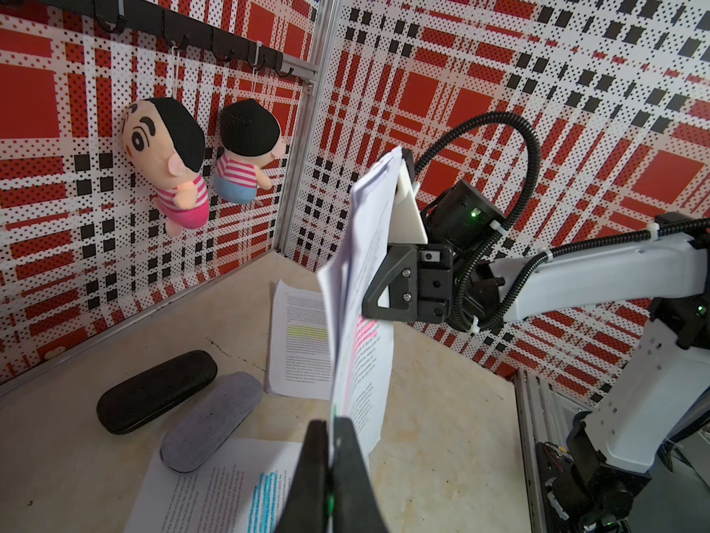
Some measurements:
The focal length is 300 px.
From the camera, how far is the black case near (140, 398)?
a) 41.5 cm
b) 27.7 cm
a
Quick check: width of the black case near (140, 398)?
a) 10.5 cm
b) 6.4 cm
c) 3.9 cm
b
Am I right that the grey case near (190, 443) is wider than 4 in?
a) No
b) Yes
a
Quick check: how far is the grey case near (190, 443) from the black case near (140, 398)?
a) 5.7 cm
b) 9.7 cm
b
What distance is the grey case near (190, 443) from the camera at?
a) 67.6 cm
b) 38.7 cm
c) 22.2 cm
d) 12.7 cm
b
